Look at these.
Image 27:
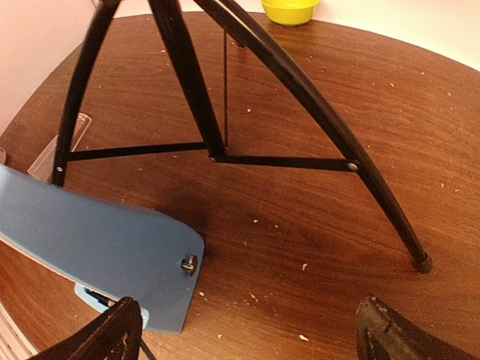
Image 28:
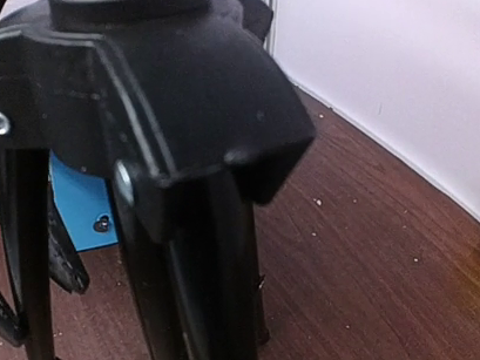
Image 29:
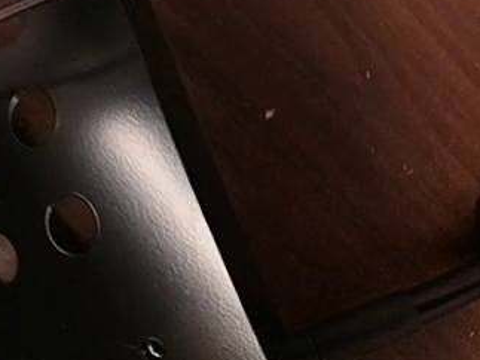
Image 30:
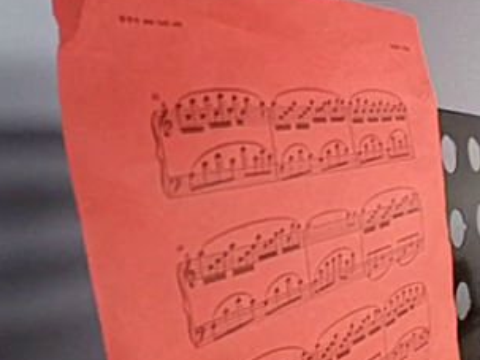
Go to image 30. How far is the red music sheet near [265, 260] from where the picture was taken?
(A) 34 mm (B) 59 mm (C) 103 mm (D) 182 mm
(D) 182 mm

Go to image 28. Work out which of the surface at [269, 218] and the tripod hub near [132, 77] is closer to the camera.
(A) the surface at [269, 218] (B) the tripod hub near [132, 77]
(B) the tripod hub near [132, 77]

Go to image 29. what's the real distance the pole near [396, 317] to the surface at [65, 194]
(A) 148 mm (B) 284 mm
(A) 148 mm

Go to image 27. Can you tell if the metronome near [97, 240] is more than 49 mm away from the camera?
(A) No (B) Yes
(B) Yes

